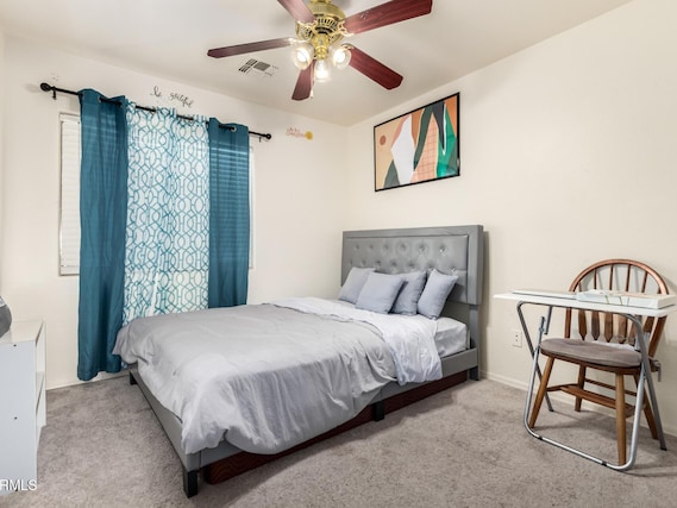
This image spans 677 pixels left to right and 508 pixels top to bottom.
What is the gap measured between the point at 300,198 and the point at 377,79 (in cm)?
188

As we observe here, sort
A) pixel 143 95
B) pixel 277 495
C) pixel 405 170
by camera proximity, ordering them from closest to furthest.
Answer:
pixel 277 495
pixel 143 95
pixel 405 170

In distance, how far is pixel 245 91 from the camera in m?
3.44

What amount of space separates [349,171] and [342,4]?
2.34 m

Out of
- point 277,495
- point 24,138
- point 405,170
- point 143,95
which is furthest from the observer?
point 405,170

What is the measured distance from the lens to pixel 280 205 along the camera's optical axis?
390 centimetres

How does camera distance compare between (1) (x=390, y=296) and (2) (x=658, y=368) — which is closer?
(2) (x=658, y=368)

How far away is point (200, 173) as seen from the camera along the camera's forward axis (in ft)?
10.8

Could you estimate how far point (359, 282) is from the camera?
3.49m

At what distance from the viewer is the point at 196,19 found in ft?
7.75

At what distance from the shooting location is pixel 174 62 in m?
2.92

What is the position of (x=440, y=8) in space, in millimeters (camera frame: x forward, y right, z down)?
(2274, 639, -1533)

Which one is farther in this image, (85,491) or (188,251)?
(188,251)

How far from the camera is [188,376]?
1645 millimetres

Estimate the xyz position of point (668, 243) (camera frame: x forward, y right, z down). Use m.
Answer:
(2.14, 1.93, -0.06)

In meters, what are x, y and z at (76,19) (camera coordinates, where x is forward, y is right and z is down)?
(2.37, -1.73, -1.55)

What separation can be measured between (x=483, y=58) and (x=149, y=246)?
313 cm

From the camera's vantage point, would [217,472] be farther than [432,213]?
No

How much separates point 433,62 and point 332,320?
7.25ft

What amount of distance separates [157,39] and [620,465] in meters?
3.79

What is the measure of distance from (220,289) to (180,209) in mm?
812

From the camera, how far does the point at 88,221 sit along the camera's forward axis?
272 cm

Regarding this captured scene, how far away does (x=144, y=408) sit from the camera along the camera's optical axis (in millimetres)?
2400
